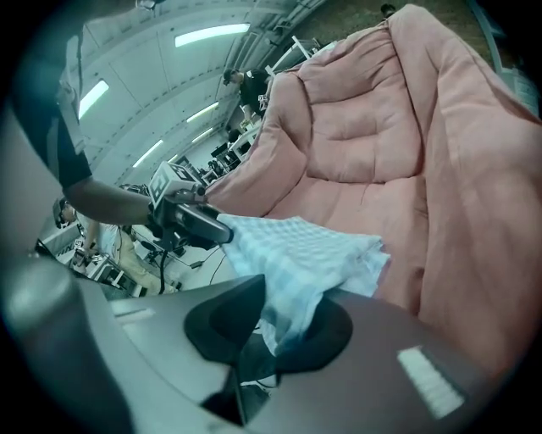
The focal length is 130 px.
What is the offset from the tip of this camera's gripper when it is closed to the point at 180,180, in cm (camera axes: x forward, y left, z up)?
(8.1, 15.3, 10.9)

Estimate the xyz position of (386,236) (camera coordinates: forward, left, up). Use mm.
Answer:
(174, -191, -41)

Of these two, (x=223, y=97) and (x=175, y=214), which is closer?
(x=175, y=214)

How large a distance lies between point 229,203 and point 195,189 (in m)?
0.12

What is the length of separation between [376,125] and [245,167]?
389 mm

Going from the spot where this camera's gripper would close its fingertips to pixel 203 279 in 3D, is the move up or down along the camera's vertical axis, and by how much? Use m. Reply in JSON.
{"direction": "down", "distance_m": 0.566}

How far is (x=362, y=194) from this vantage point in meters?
0.29

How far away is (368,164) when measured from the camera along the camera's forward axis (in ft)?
0.92

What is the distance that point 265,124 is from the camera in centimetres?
41.2

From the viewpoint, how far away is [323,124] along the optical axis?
14.44 inches

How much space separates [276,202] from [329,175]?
0.19 m

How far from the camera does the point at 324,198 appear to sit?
0.34m

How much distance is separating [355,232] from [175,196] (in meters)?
0.35

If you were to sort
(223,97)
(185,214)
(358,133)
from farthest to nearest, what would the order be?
(223,97) → (358,133) → (185,214)

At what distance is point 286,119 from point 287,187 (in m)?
0.25

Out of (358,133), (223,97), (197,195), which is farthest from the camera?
(223,97)

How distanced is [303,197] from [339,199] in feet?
0.33

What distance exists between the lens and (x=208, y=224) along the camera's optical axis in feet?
0.56

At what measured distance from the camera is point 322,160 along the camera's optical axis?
385 mm

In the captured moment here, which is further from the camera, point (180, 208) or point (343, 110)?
point (343, 110)

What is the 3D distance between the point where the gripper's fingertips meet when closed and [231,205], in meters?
0.26

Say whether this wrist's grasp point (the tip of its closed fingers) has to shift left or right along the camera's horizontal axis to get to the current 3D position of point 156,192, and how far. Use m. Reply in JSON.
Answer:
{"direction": "left", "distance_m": 0.202}

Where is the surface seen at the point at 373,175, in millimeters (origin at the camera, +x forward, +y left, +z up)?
(278, -261, 97)

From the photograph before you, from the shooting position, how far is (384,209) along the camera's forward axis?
8.25 inches

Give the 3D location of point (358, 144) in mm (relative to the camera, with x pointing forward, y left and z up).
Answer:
(303, -243, 197)

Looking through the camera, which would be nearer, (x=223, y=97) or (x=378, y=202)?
(x=378, y=202)

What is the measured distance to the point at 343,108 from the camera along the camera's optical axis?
30.8 centimetres
